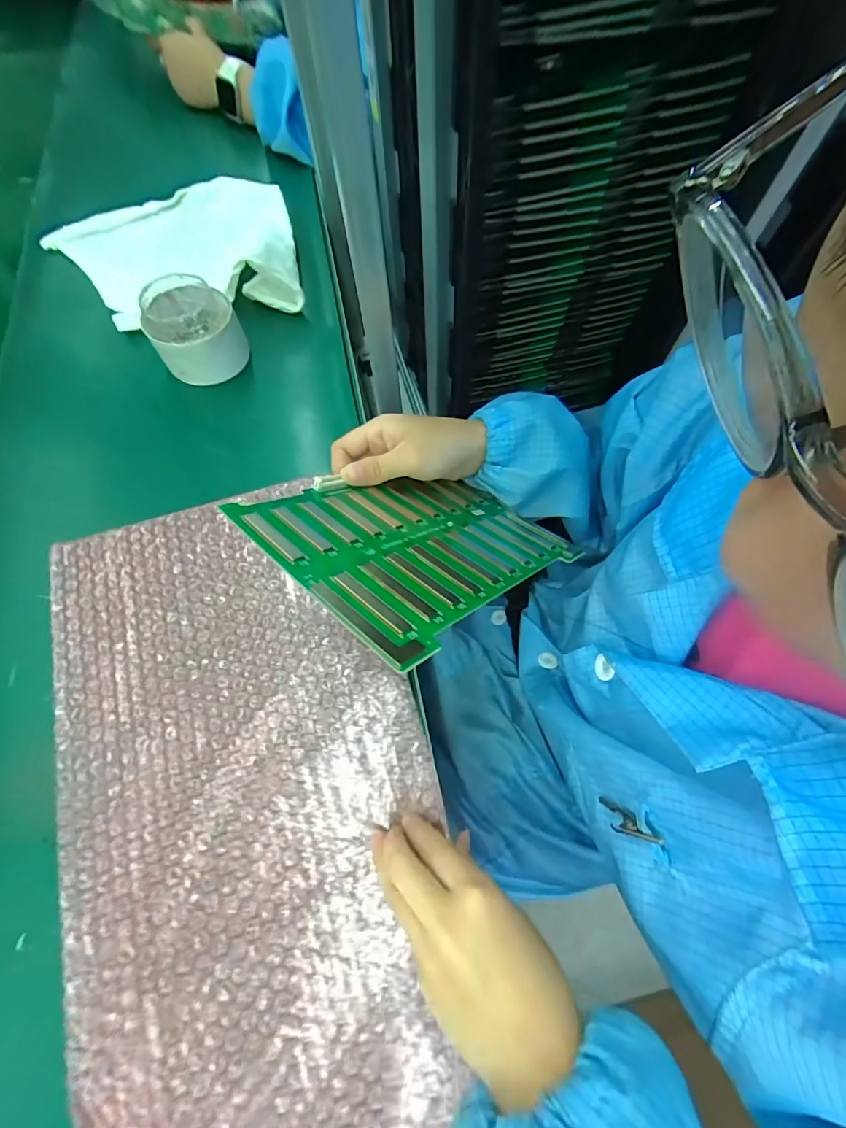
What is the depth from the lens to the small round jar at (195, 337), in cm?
43.3
